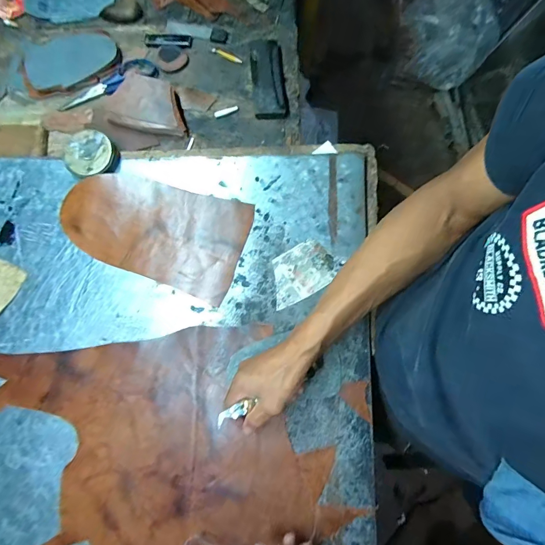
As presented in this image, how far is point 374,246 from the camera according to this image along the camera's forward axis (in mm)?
362

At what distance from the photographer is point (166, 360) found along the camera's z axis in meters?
0.469

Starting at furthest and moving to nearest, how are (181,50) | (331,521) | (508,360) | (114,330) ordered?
(181,50) → (114,330) → (331,521) → (508,360)

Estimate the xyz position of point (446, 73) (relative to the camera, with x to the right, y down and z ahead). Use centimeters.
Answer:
(70.2, -80.2, 134.1)

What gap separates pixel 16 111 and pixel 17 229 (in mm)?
233

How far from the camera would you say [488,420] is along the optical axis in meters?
0.273

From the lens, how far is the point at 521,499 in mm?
239

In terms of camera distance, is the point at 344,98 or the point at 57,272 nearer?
the point at 57,272

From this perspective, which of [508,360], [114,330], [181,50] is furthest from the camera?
[181,50]

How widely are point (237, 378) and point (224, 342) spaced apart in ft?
0.254

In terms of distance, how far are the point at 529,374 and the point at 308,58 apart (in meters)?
1.627

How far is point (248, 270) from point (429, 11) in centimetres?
145.8

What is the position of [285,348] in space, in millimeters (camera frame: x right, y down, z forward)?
(15, 89, 391)

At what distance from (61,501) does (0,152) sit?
0.543 meters

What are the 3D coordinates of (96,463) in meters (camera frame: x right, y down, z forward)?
(-0.233, 0.253, 0.440)

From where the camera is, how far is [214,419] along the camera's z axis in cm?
45.5

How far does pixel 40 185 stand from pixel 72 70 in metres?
0.219

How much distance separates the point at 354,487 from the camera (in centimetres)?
43.5

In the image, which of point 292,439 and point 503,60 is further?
point 503,60

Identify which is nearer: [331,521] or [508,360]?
[508,360]

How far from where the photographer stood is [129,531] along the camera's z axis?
16.86 inches

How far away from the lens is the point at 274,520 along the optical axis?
0.426 meters

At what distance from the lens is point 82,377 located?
1.524ft
